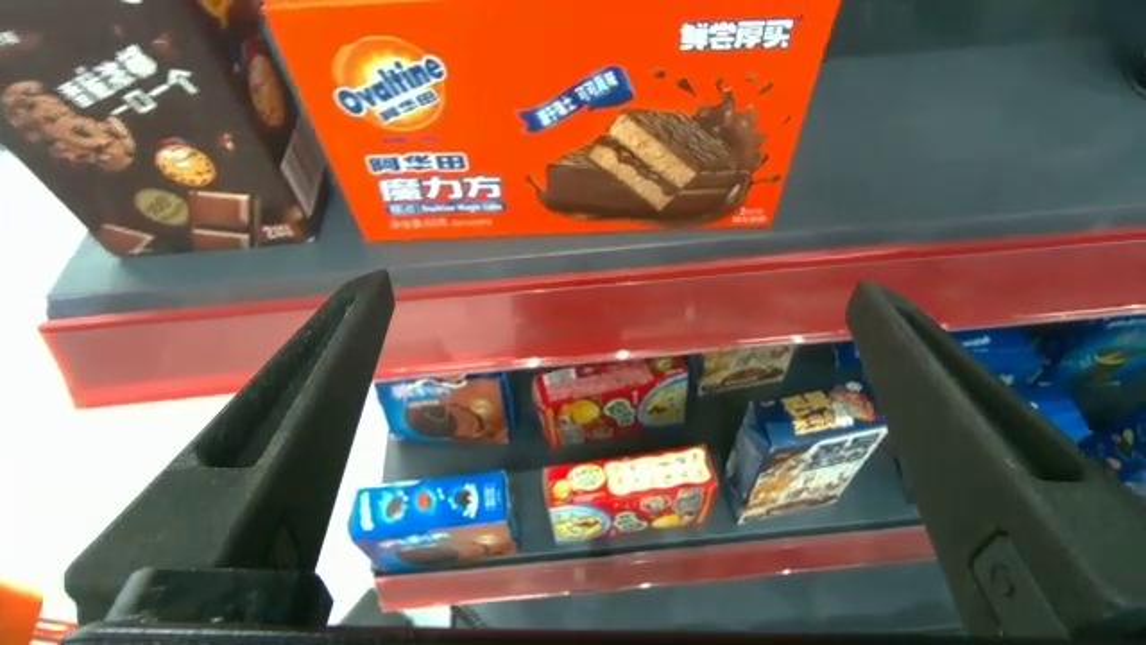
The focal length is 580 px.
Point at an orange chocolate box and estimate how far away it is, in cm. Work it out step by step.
Pixel: (618, 495)
Edges: (548, 506), (717, 483)
Span in pixels = √((717 − 548)² + (506 − 483)²) = 171 px
True span ≈ 14.0 cm
Distance = focal length × true span / span in pixels = 580 × 14.0 / 171 = 47.5 cm
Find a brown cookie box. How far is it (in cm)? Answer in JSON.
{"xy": [153, 124], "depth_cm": 19.2}
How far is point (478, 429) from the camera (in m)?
0.582
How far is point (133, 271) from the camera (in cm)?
22.9
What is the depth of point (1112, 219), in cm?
22.8
